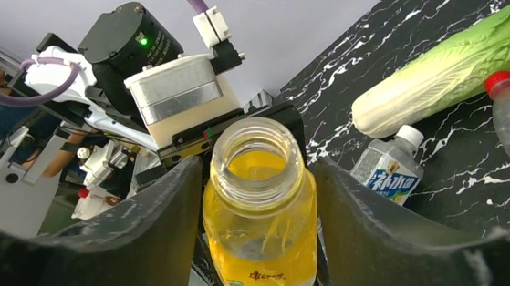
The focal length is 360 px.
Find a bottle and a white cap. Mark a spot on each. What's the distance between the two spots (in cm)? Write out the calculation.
Bottle: at (387, 168), depth ≈ 42.1 cm
White cap: at (411, 135), depth ≈ 44.4 cm
Difference across the image ≈ 5.5 cm
Depth difference = 44.4 - 42.1 = 2.3 cm
Total distance = √(difference across the image² + depth difference²) = √(5.5² + 2.3²) = 6.0 cm
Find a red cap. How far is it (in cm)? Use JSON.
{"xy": [501, 76], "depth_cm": 39.9}
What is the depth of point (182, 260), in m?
0.102
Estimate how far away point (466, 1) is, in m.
0.560
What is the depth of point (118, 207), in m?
0.091
